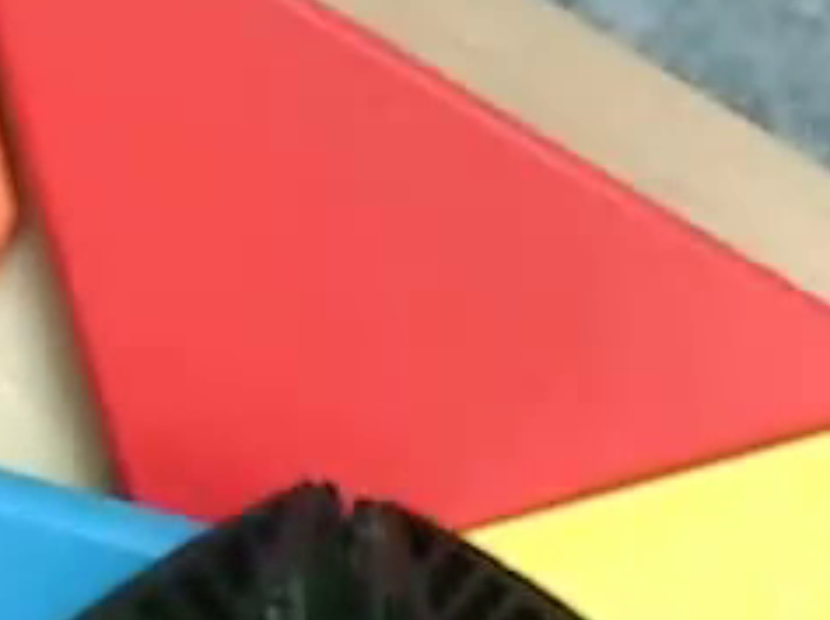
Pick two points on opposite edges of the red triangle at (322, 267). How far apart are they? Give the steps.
Actual span ≈ 4.1 cm
Endpoints: (177, 511), (437, 78)
Span in pixels = √((437 - 177)² + (511 - 78)²) = 505 px
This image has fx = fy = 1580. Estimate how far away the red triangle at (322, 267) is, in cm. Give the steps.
Depth = focal length × actual span / span in pixels = 1580 × 4.1 / 505 = 12.8 cm
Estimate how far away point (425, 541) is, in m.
0.118
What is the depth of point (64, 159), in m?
0.125
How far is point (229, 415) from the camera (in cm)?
12.8
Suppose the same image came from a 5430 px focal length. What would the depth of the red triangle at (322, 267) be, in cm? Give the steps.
Depth = focal length × actual span / span in pixels = 5430 × 4.1 / 505 = 44.1 cm
